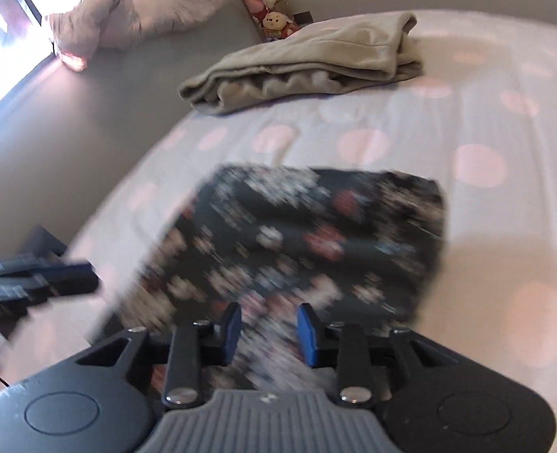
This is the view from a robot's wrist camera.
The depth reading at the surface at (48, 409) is 3.8 cm.
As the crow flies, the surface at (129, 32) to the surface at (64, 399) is 144.1 cm.
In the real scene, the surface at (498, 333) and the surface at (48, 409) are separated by 25.9 cm, point to point.
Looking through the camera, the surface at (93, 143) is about 111.2 cm away.
